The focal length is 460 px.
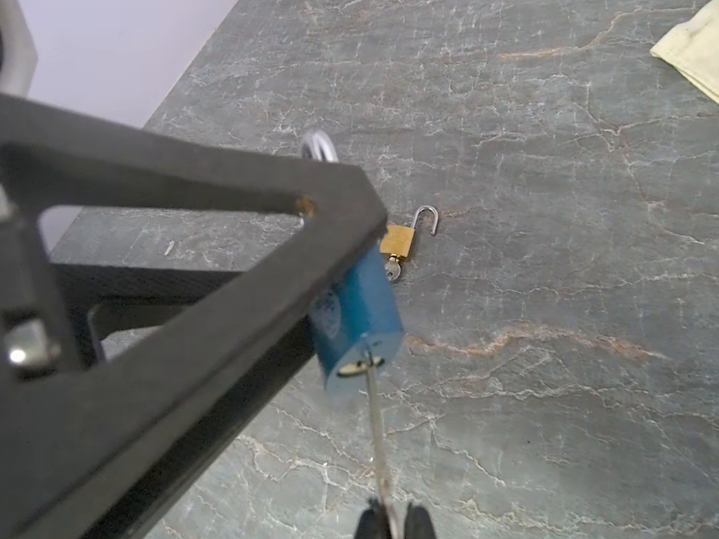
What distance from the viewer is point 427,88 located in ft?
1.450

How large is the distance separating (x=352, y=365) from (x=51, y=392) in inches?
2.33

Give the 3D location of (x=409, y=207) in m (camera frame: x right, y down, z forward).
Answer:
(0.044, -0.049, 0.389)

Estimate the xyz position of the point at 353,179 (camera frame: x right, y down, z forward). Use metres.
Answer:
(-0.001, -0.018, 0.101)

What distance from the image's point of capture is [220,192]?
0.090 metres

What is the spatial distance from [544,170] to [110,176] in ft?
1.105

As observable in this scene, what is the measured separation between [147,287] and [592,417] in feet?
0.844

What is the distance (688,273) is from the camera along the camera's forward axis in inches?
11.14

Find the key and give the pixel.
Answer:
(376,425)

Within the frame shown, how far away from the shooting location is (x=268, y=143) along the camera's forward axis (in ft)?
1.621

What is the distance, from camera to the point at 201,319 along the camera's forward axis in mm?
73

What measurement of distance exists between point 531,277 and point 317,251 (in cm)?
26.8

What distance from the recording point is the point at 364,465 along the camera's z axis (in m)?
0.310

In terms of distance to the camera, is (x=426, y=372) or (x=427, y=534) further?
(x=426, y=372)

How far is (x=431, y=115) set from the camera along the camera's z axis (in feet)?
1.393

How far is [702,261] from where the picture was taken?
0.283 meters

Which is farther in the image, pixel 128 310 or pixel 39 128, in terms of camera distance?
pixel 128 310

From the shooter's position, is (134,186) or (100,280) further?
(100,280)
